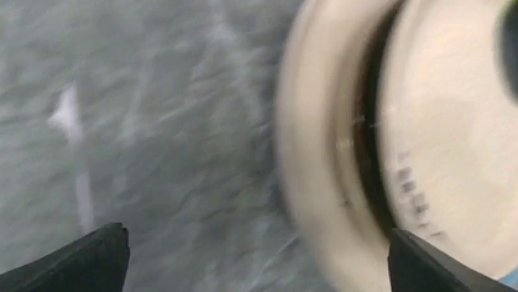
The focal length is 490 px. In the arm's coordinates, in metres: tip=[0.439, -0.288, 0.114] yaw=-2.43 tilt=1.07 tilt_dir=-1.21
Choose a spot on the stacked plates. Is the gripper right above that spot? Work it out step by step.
Stacked plates: at (427, 128)
Going straight down, the gripper lands at: (160, 230)
Error right in the picture ≈ 0.096 m
Error up in the picture ≈ 0.047 m
Picture right, in the arm's axes = (cos(yaw), sin(yaw)) = (cos(-2.43), sin(-2.43)) = (-0.757, -0.653)
Picture up, in the arm's axes = (-sin(yaw), cos(yaw)) = (0.653, -0.757)
Move = error right × picture right + error up × picture up = 0.096 × (-0.757, -0.653) + 0.047 × (0.653, -0.757) = (-0.042, -0.098) m
Target = tip + move = (0.439, -0.288) + (-0.042, -0.098) = (0.397, -0.386) m
Length of the move = √((-0.042)² + (-0.098)²) = 0.107 m
Lined up (within 0.02 m)? 0.107 ≥ 0.02, so no
